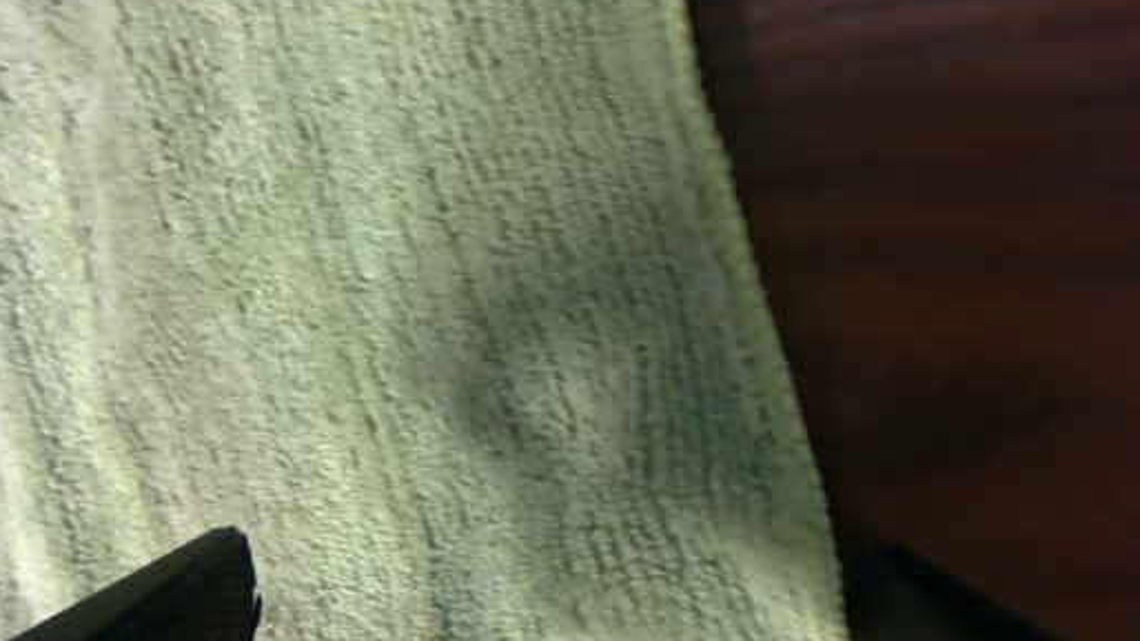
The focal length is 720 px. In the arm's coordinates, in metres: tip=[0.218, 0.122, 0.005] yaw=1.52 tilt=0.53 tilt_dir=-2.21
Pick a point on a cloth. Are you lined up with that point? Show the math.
Cloth: pixel (304, 289)
Spot straight below the gripper: (600, 545)
Error right in the image ≈ -0.058 m
Error up in the image ≈ 0.037 m
Image right, in the arm's axes = (cos(yaw), sin(yaw)) = (cos(1.52), sin(1.52)) = (0.051, 0.999)
Image up, in the arm's axes = (-sin(yaw), cos(yaw)) = (-0.999, 0.051)
Move = error right × image right + error up × image up = -0.058 × (0.051, 0.999) + 0.037 × (-0.999, 0.051) = (-0.040, -0.056) m
Target = tip + move = (0.218, 0.122) + (-0.040, -0.056) = (0.178, 0.066) m
Distance to move = √((-0.040)² + (-0.056)²) = 0.069 m
Lined up (within 0.02 m)? 0.069 ≥ 0.02, so no
